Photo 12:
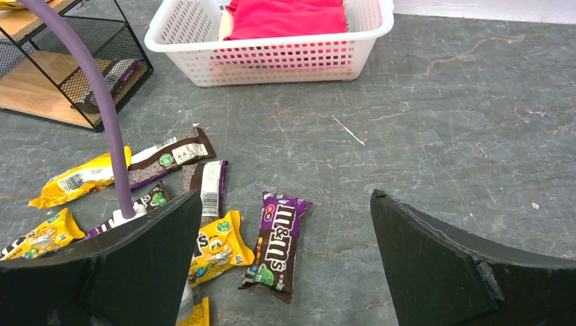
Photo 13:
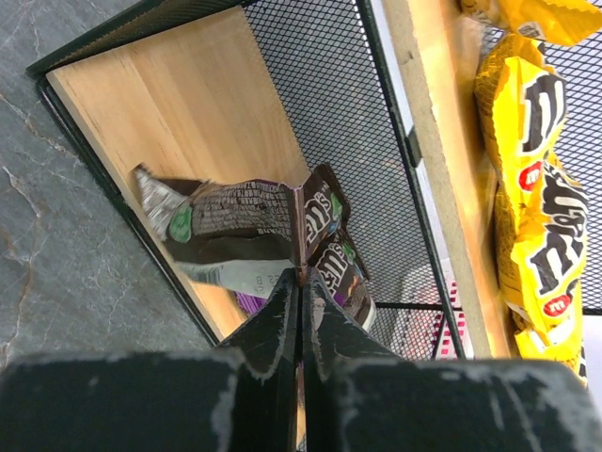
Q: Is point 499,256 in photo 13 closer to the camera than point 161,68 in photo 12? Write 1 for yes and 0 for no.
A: 1
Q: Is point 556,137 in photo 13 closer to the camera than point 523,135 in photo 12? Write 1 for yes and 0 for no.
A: 1
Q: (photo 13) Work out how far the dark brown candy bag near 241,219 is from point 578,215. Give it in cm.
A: 15 cm
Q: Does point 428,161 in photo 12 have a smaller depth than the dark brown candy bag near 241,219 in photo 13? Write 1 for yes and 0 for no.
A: 0
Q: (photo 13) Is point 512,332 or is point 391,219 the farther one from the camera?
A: point 391,219
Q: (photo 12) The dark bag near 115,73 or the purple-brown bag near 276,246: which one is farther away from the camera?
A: the dark bag
